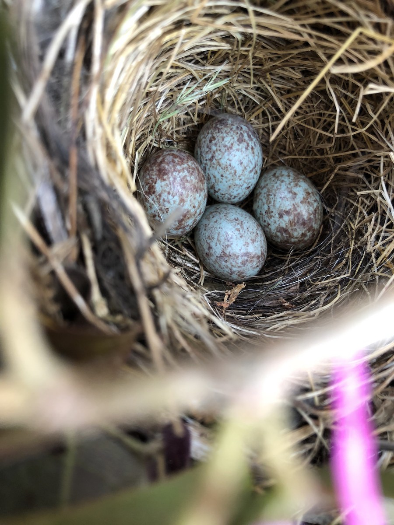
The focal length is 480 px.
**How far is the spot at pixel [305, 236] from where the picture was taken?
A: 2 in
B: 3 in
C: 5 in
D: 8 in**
C

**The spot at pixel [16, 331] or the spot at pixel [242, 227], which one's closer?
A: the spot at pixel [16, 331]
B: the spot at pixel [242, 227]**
A

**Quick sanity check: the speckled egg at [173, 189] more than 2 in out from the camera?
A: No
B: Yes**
B

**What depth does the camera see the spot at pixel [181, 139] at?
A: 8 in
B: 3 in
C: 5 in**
C

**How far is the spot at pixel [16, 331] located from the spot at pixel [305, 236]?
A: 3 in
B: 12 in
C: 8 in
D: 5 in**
A

